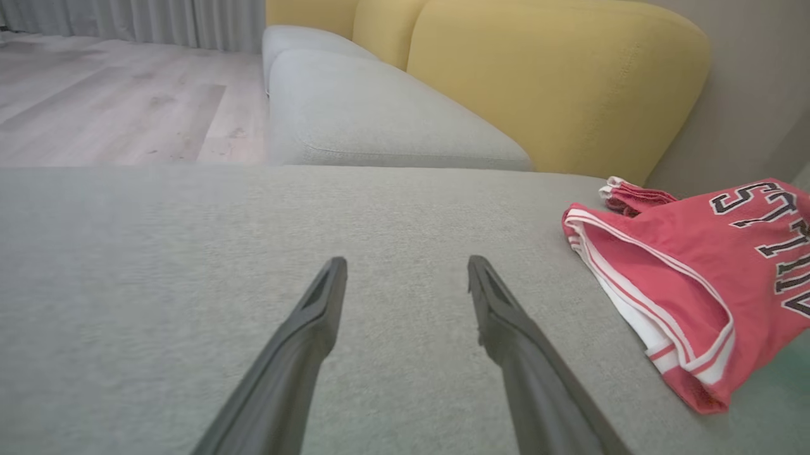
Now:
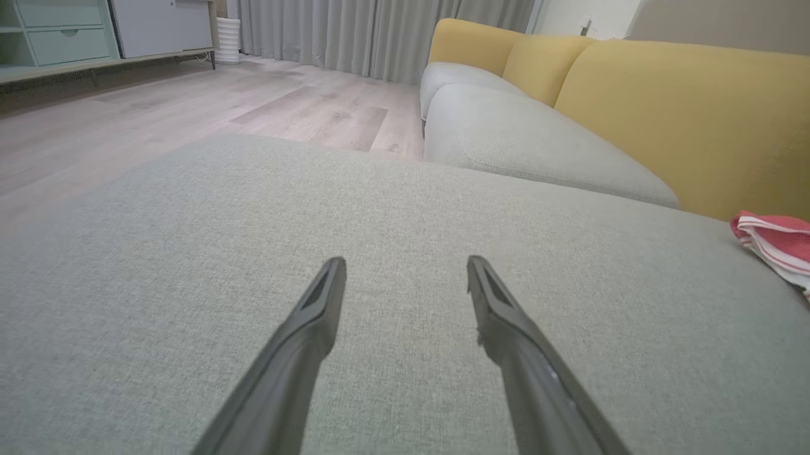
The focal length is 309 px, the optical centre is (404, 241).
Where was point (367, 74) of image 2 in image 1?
[196, 45]
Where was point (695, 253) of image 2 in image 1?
[555, 234]
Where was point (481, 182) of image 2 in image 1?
[299, 191]
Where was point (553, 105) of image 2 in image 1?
[405, 68]
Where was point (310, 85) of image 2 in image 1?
[115, 65]
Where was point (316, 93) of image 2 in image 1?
[125, 75]
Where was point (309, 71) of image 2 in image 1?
[114, 46]
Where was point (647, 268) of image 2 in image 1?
[509, 278]
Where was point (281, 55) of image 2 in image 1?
[70, 30]
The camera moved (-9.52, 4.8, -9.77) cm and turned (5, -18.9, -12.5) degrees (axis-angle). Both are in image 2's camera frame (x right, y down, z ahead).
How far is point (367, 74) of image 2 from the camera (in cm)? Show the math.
In image 1: (196, 45)
Lens distortion: too large to triangulate
Depth by eye: about 344.9 cm
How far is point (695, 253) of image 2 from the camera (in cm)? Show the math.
In image 1: (555, 234)
Lens distortion: too large to triangulate
Depth by eye: about 34.6 cm
